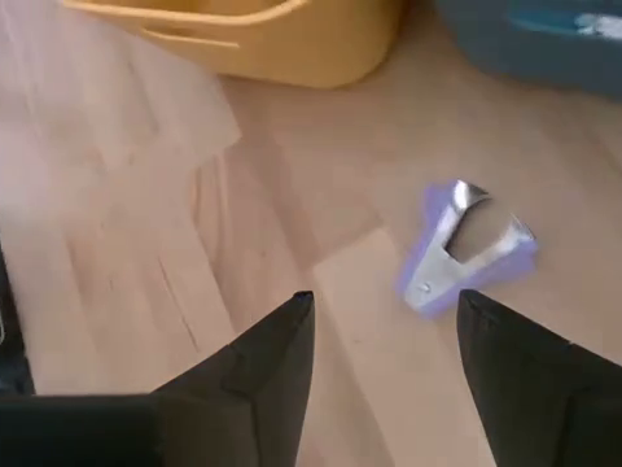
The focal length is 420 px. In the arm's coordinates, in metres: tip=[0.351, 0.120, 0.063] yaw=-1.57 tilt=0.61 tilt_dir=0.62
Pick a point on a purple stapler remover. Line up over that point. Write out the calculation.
Purple stapler remover: pixel (438, 276)
Going straight down, the gripper lands at: (433, 301)
Error right in the picture: about 0.002 m
Error up in the picture: about 0.009 m
Picture right, in the arm's axes = (cos(yaw), sin(yaw)) = (cos(-1.57), sin(-1.57)) = (0.001, -1.000)
Picture up, in the arm's axes = (-sin(yaw), cos(yaw)) = (1.000, 0.001)
Move = error right * picture right + error up * picture up = 0.002 * (0.001, -1.000) + 0.009 * (1.000, 0.001) = (0.009, -0.002) m
Target = tip + move = (0.351, 0.120) + (0.009, -0.002) = (0.360, 0.118) m
Length of the move = sqrt(0.009^2 + (-0.002)^2) = 0.009 m
Lined up before moving (within 0.02 m)? 0.009 < 0.02, so yes
